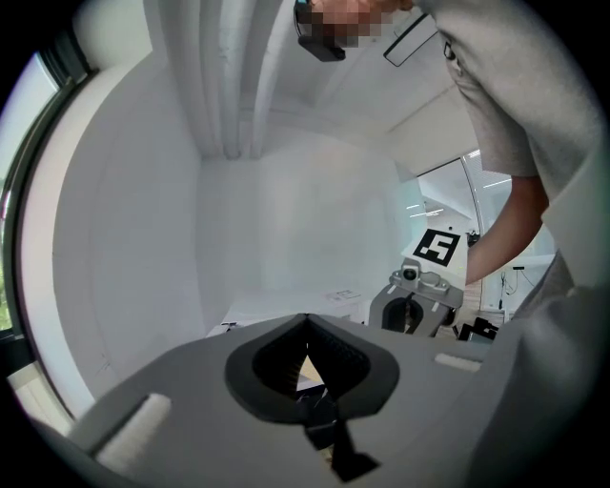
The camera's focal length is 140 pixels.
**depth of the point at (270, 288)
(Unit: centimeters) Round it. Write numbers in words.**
one hundred ten centimetres

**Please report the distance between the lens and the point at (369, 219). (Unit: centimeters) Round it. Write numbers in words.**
one hundred forty-nine centimetres

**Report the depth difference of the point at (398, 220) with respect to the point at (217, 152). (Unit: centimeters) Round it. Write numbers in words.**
seventy-six centimetres

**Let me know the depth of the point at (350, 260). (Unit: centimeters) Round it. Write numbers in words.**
one hundred thirty-six centimetres

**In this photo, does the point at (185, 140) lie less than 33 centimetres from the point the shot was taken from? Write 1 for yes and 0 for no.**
0

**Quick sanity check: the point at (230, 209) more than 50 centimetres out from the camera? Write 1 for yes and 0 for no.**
1

